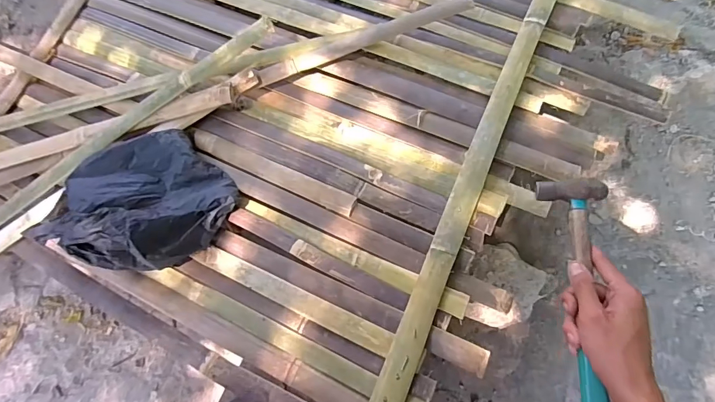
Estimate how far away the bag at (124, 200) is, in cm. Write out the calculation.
Edge pixels: (62, 200), (240, 200)
Actual size ≈ 24.6 cm
Size in the image = 240 - 62 = 178 px
Focal length ≈ 410 px
Depth = focal length × actual size / size in the image = 410 × 24.6 / 178 = 56.7 cm
